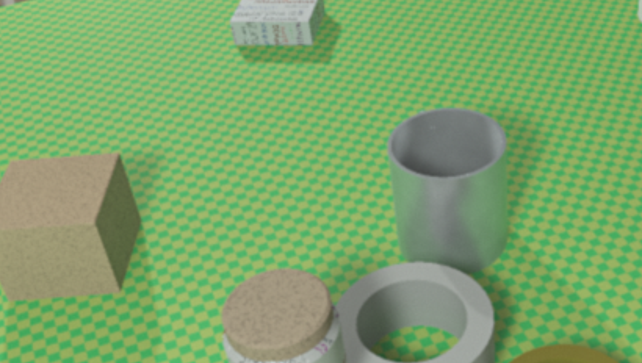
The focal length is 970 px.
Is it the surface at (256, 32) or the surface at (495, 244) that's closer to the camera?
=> The surface at (495, 244).
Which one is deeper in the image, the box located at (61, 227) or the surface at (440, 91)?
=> The surface at (440, 91).
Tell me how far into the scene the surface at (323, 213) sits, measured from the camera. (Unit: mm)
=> 832 mm.
